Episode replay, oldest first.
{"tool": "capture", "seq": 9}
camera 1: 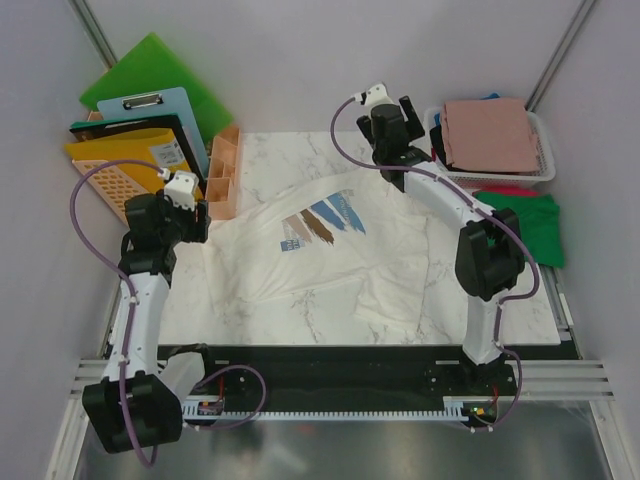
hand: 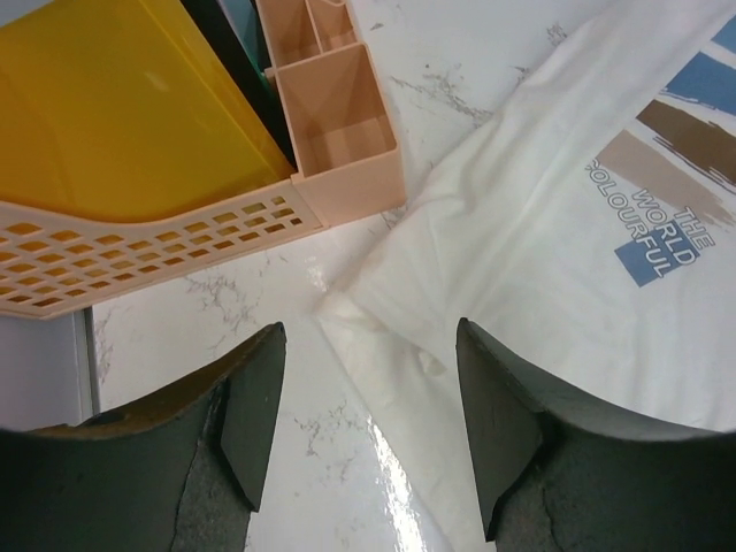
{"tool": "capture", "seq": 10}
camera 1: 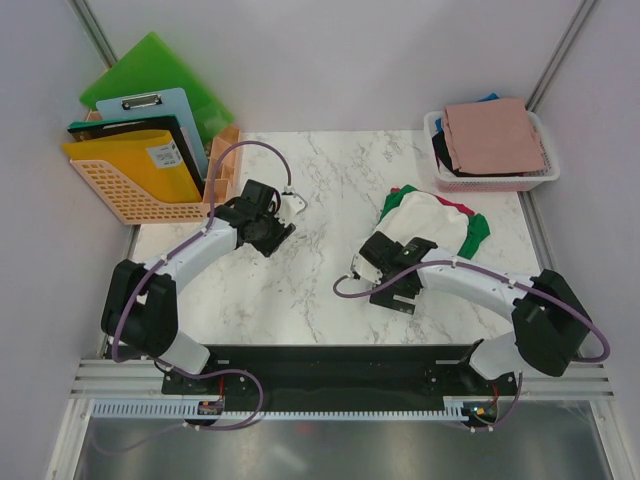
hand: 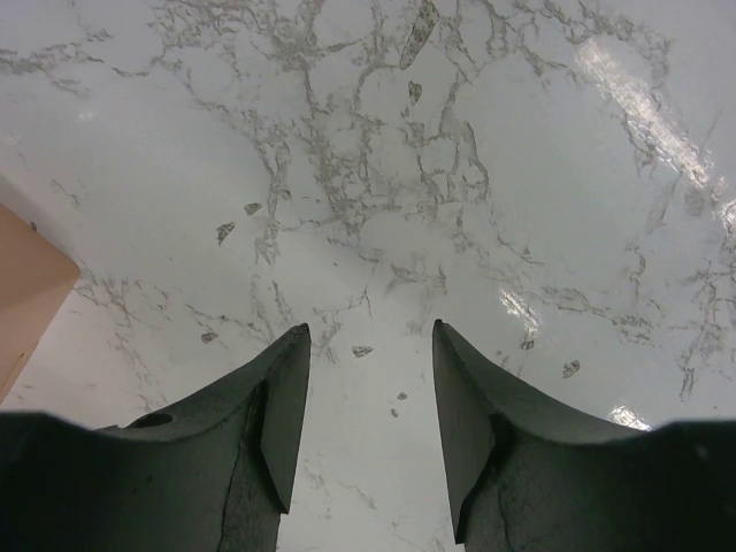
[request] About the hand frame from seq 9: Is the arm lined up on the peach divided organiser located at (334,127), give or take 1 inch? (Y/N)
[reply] N
